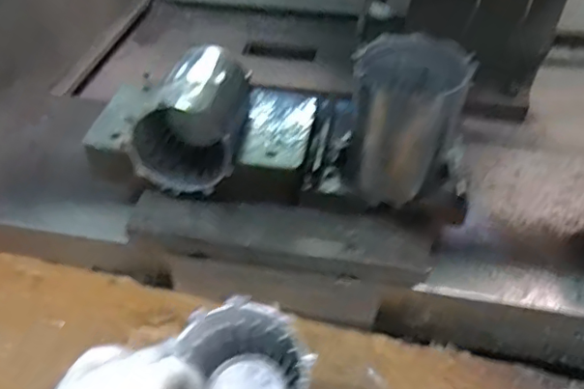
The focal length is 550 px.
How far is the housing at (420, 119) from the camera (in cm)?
50.3
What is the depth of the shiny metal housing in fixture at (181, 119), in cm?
54.7
